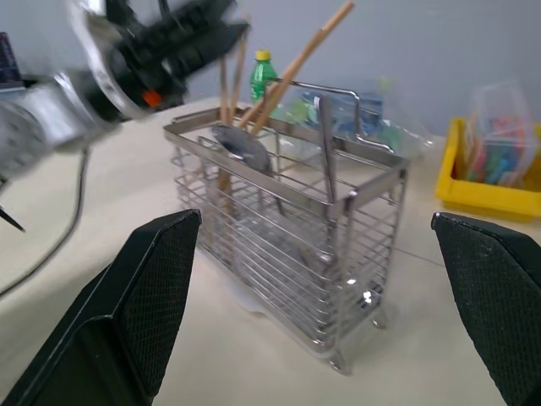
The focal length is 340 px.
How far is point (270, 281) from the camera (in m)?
0.262
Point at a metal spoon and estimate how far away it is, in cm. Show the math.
Pixel: (241, 145)
Edge pixels: (213, 128), (271, 163)
Span in pixels = √((271 − 213)² + (163 − 128)²) = 68 px
Actual span ≈ 4.6 cm
Depth = focal length × actual span / span in pixels = 340 × 4.6 / 68 = 23.0 cm
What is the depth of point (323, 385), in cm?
22.9
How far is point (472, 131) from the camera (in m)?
0.428
